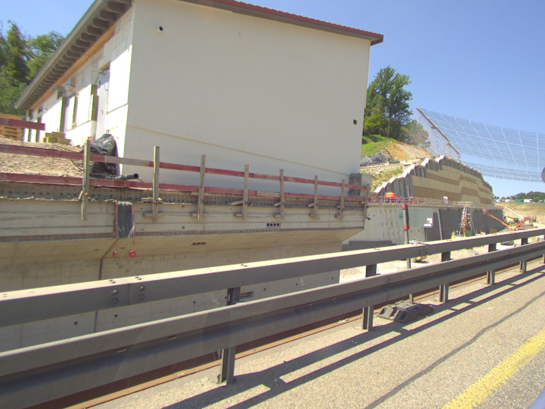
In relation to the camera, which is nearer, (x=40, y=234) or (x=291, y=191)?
(x=40, y=234)

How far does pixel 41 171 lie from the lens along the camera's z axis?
781cm

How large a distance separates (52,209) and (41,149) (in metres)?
1.20

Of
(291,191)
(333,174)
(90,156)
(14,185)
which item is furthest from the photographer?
(333,174)

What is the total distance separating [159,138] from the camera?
965 centimetres

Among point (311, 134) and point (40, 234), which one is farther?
point (311, 134)

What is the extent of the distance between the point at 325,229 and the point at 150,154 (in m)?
6.91

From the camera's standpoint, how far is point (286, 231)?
12.1 metres

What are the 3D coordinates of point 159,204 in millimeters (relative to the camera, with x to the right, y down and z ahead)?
(-2890, 10, 9157)

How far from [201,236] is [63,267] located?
3.41 meters

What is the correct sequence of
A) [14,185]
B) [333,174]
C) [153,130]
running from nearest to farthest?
[14,185]
[153,130]
[333,174]

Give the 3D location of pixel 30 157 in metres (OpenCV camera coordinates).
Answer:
(-5.58, -1.04, 8.34)

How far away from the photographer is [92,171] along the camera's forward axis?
872 centimetres

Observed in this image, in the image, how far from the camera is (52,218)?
7.63 meters

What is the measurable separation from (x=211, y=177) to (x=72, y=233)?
4.09 m

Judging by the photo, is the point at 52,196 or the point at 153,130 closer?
the point at 52,196

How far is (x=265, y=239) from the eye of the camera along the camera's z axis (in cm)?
1214

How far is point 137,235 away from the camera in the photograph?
8816 millimetres

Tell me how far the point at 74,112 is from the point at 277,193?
8407mm

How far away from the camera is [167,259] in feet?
34.5

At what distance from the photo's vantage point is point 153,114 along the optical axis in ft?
31.1

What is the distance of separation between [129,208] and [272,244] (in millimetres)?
5778

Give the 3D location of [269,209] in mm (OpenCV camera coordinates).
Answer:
(-103, 155, 11566)
